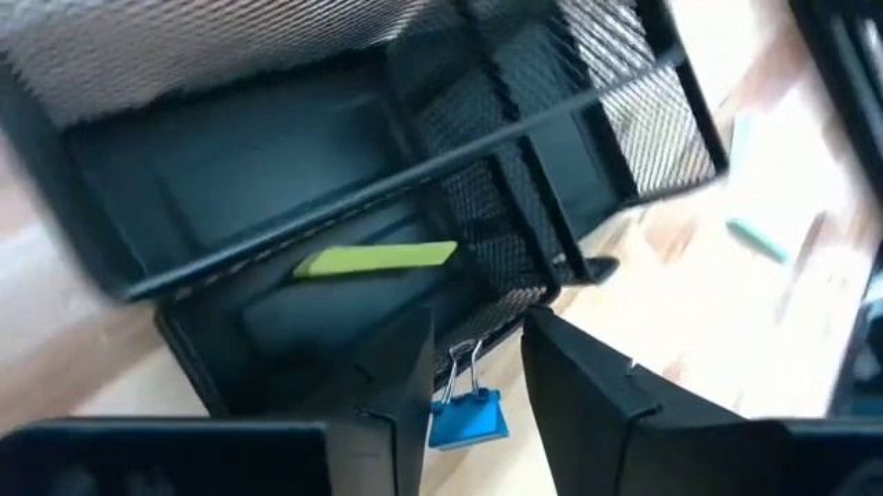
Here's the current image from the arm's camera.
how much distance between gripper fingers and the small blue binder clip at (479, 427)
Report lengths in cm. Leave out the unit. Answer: 2.5
